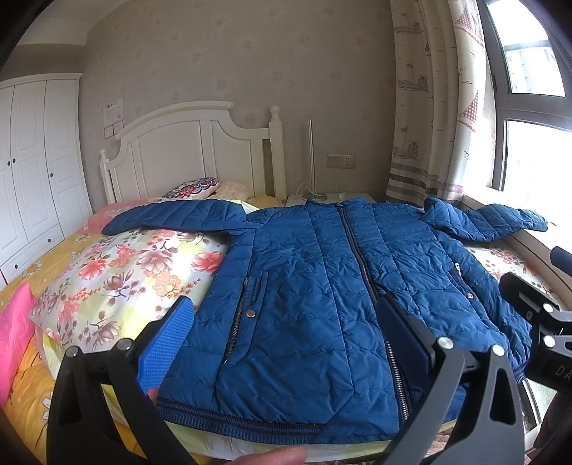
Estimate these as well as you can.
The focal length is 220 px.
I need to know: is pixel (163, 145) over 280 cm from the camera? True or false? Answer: false
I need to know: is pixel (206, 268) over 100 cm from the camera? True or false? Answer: false
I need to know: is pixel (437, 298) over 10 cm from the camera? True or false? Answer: true
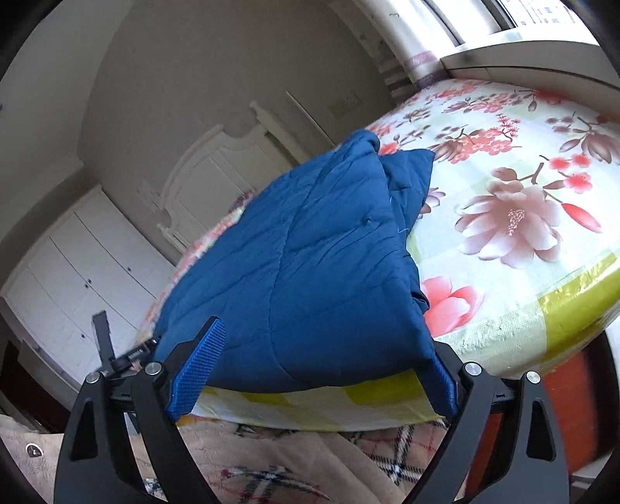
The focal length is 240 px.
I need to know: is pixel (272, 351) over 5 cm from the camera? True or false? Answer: true
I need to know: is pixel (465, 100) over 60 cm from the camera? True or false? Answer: false
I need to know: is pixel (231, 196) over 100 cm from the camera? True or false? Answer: true
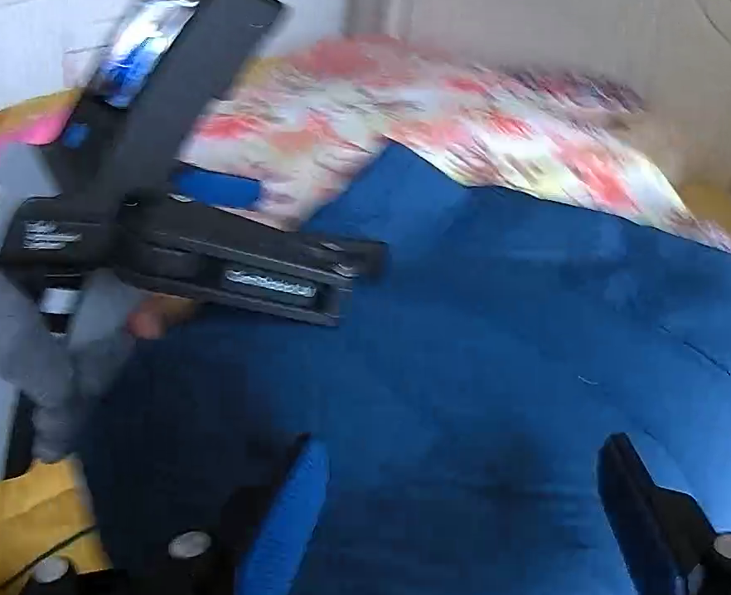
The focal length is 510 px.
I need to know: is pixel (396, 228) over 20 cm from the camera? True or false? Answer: true
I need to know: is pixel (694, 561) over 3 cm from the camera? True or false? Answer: true
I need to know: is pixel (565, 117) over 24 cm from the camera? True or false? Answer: true
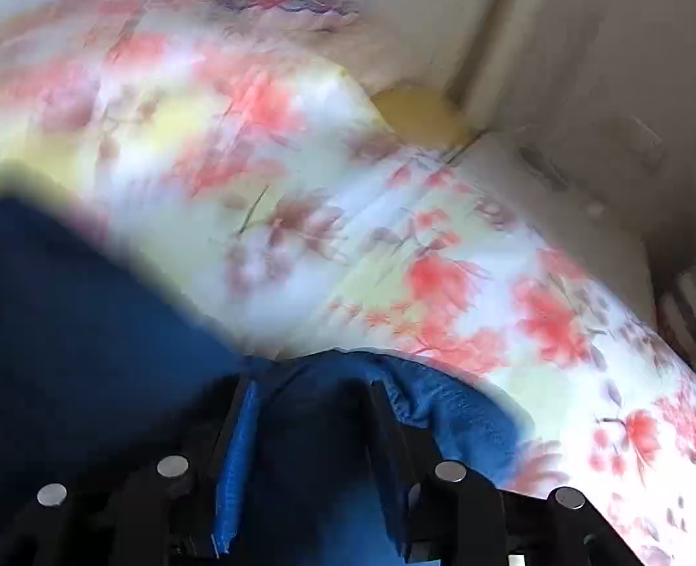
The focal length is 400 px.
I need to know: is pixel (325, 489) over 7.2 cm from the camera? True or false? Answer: true
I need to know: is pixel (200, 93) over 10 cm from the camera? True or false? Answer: true
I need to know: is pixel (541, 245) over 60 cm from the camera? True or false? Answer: false
